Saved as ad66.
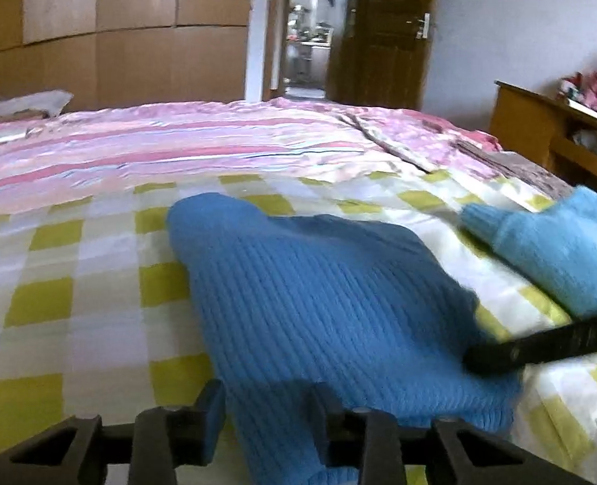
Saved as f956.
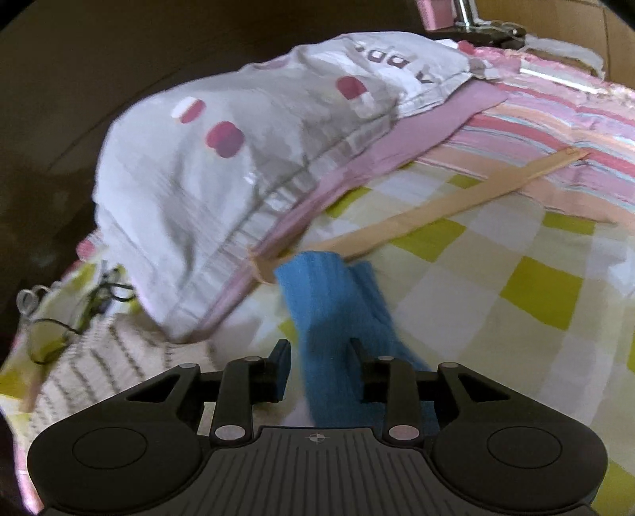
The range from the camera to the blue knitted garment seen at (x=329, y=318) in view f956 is 17.0cm.
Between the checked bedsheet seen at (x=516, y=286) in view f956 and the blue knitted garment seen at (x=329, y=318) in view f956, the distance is 13.3cm.
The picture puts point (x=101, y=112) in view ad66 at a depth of 96.6cm.
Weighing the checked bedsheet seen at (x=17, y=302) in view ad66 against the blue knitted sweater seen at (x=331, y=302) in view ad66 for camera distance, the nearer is the blue knitted sweater.
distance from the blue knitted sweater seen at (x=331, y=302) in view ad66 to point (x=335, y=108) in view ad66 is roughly 108.1cm
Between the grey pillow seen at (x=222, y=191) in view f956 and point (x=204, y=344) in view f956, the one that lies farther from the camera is the grey pillow seen at (x=222, y=191) in view f956.
